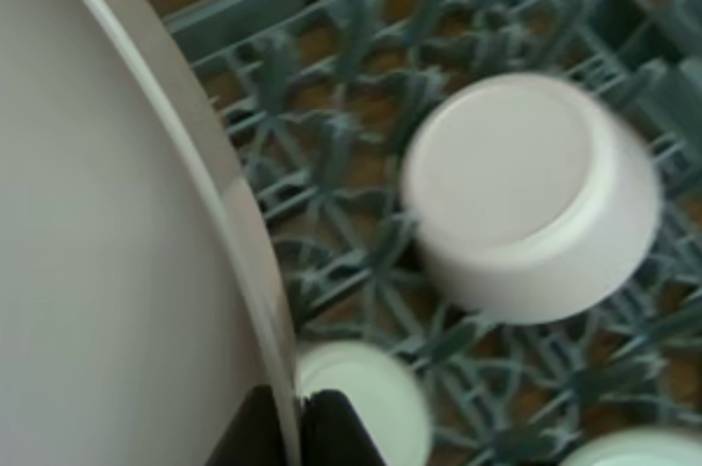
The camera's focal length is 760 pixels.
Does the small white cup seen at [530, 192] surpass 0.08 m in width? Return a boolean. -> true
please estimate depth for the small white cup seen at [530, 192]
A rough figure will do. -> about 0.32 m
